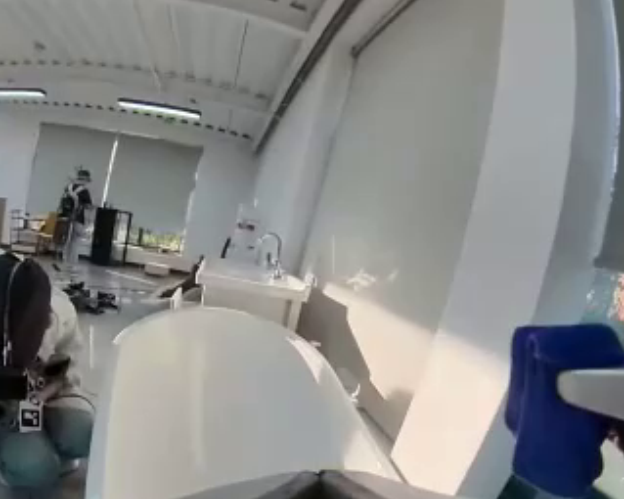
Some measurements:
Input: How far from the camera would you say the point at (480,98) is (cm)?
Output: 83.9 centimetres
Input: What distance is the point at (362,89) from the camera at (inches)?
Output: 72.8 inches
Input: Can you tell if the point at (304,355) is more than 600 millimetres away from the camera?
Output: yes
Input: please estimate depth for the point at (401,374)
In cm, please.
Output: 83.3 centimetres
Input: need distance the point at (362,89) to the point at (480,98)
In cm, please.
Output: 116.1 centimetres
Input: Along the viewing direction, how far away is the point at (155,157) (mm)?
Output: 4476 millimetres
